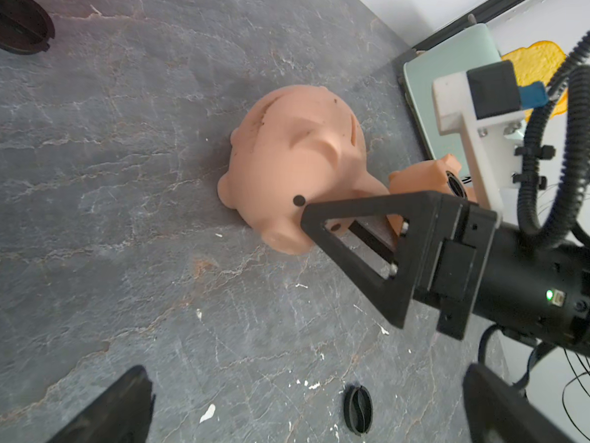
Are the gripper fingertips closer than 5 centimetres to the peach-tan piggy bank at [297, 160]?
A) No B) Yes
A
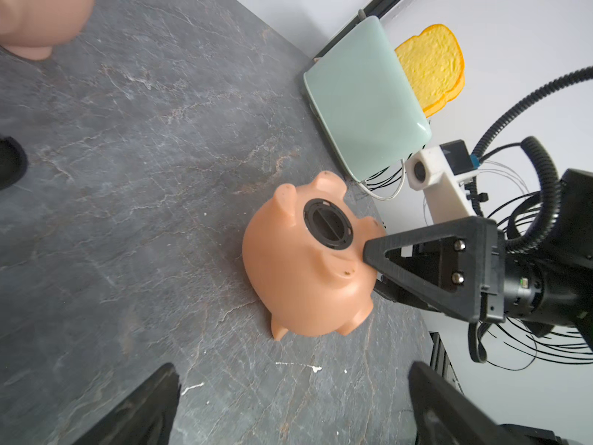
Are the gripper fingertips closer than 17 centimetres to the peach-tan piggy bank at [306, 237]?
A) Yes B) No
A
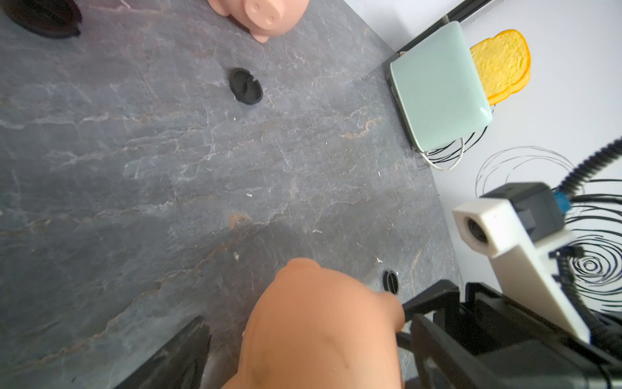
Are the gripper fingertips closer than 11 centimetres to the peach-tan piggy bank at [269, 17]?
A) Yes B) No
B
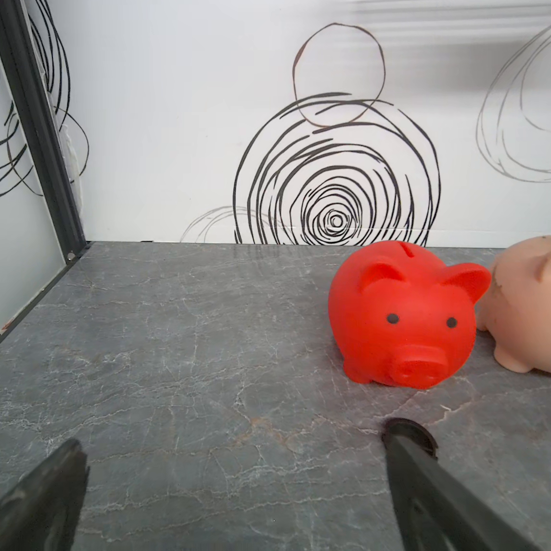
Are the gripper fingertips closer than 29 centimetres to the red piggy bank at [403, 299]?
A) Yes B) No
A
